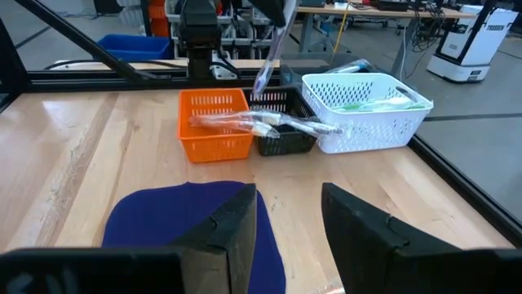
Tell me how wide the white basket at (381, 130) is. Report lengths in mm. Answer: 184 millimeters.
Estimate how far the orange basket at (213, 144) lies from the black basket at (281, 99) in the physical scene. Report lengths in mm. Answer: 201 millimeters.
The orange basket at (213, 144) vs the black basket at (281, 99), which is nearer the lens? Answer: The orange basket.
